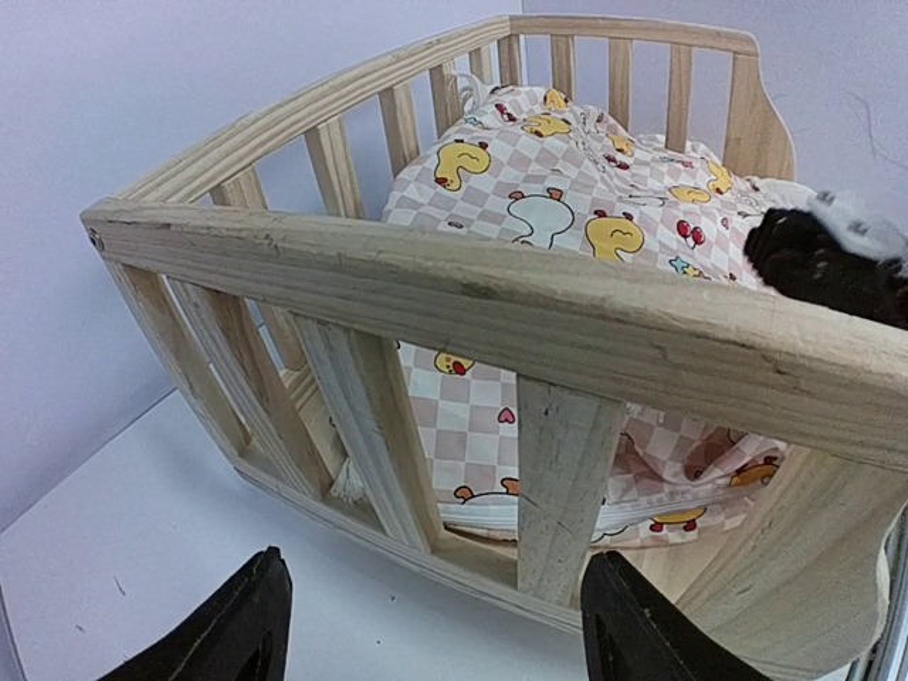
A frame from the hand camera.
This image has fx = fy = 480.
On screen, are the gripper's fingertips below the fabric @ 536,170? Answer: yes
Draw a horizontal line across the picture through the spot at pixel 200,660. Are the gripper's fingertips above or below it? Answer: above
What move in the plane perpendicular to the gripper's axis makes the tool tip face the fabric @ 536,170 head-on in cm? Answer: right by 6.7 centimetres; up by 5.2 centimetres
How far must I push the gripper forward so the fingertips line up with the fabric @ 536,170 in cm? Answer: approximately 28.0 centimetres
